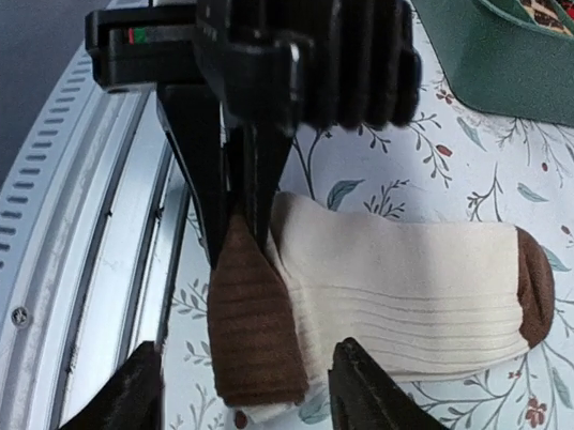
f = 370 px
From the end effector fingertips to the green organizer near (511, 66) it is 22.4cm.
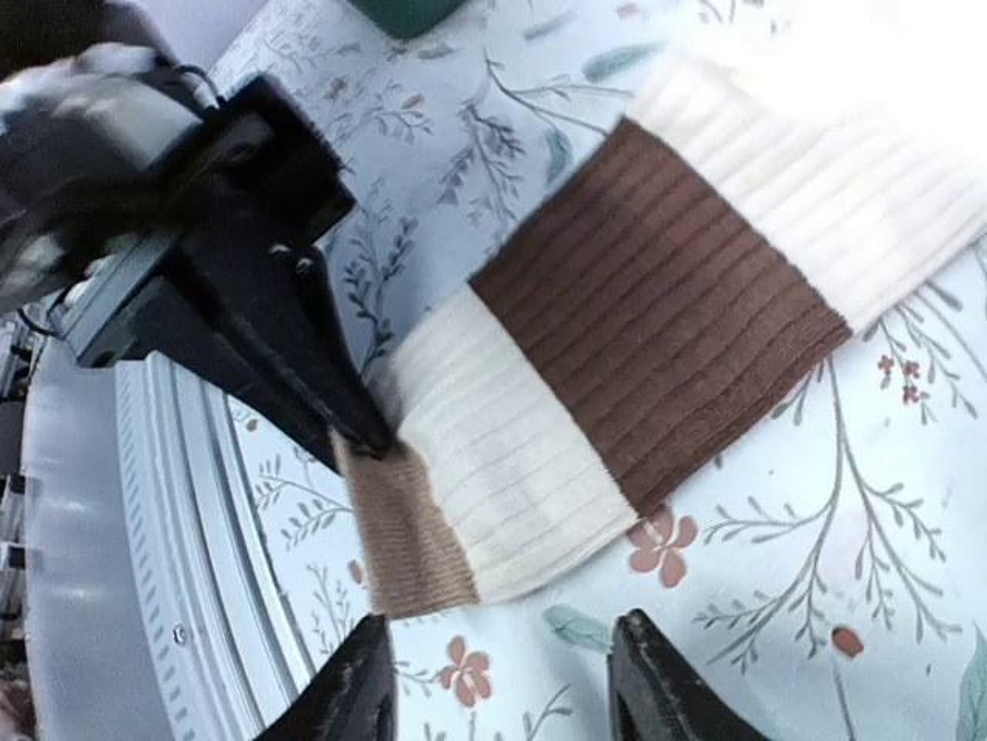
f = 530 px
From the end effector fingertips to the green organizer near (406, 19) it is 25.6cm.
